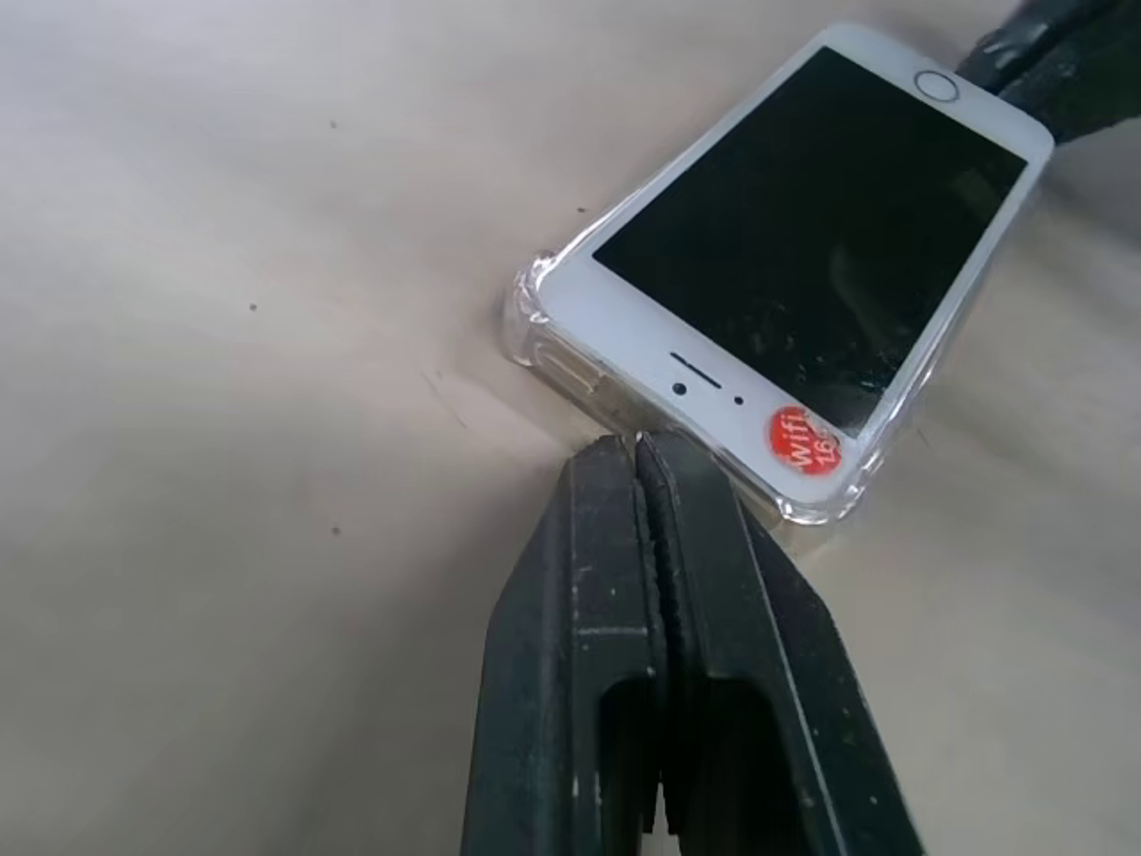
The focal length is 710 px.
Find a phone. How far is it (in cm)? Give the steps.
Pixel: (778, 289)
Endpoints: (690, 146), (944, 345)
Apparent span = √((944 - 690)² + (345 - 146)²) = 323 px
Real span ≈ 5.6 cm
Distance = focal length · real span / apparent span = 710 · 5.6 / 323 = 12.3 cm
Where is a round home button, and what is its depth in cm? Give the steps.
Pixel: (933, 84)
Endpoints: (915, 75), (958, 96)
Apparent span = √((958 - 915)² + (96 - 75)²) = 48 px
Real span ≈ 1.0 cm
Distance = focal length · real span / apparent span = 710 · 1.0 / 48 = 14.8 cm
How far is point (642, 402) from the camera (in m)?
0.103
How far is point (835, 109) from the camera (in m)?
0.139
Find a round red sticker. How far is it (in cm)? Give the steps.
Pixel: (806, 446)
Endpoints: (772, 416), (832, 470)
Apparent span = √((832 - 772)² + (470 - 416)²) = 81 px
Real span ≈ 1.1 cm
Distance = focal length · real span / apparent span = 710 · 1.1 / 81 = 9.6 cm
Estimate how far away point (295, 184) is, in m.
0.117
